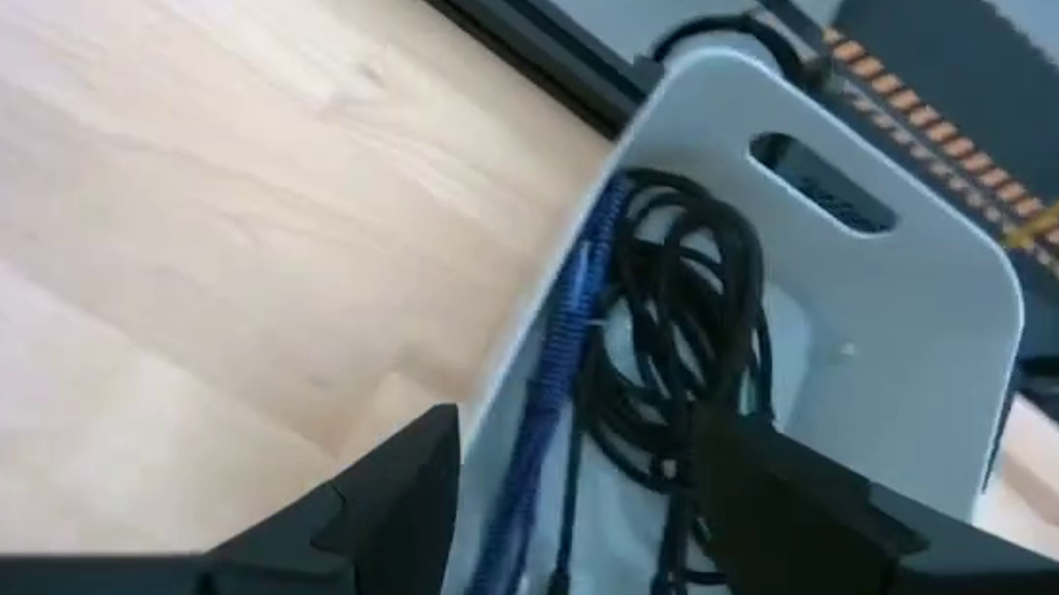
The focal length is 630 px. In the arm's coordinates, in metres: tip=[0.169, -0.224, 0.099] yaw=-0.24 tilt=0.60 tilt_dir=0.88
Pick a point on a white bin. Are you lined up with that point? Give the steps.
White bin: pixel (892, 305)
Going straight down, the gripper lands at: (453, 428)
Error right in the picture ≈ 0.143 m
Error up in the picture ≈ 0.041 m
Picture right, in the arm's axes = (cos(yaw), sin(yaw)) = (cos(-0.24), sin(-0.24)) = (0.971, -0.238)
Picture up, in the arm's axes = (-sin(yaw), cos(yaw)) = (0.238, 0.971)
Move = error right × picture right + error up × picture up = 0.143 × (0.971, -0.238) + 0.041 × (0.238, 0.971) = (0.149, 0.006) m
New position = tip + move = (0.169, -0.224) + (0.149, 0.006) = (0.318, -0.218) m
Length of the move = √(0.149² + 0.006²) = 0.149 m
Lined up (within 0.02 m)? 0.149 ≥ 0.02, so no
